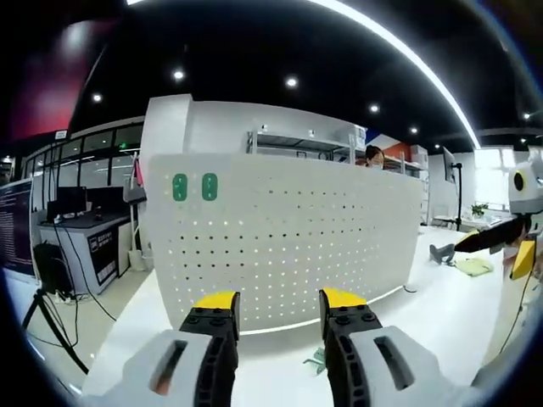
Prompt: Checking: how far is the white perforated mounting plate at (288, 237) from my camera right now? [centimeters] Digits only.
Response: 32.3

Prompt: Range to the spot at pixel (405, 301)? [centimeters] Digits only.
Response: 38.0

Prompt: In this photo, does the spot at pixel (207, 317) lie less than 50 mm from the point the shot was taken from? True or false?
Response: false

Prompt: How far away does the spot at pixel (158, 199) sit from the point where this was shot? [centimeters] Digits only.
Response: 25.4

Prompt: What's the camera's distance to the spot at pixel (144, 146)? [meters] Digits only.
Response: 1.941

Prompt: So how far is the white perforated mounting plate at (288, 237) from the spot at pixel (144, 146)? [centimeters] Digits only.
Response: 266.2

